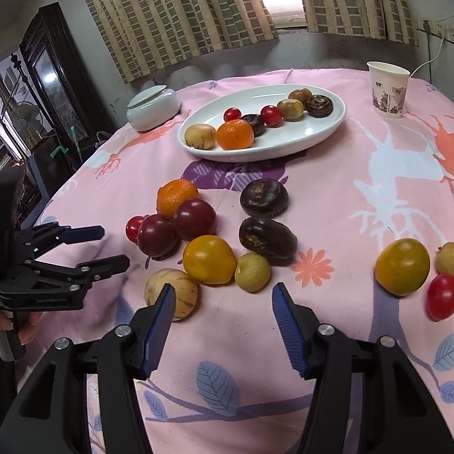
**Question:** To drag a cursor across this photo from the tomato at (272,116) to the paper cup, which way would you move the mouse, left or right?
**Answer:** right

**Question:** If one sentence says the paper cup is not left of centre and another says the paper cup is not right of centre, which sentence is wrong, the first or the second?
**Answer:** the second

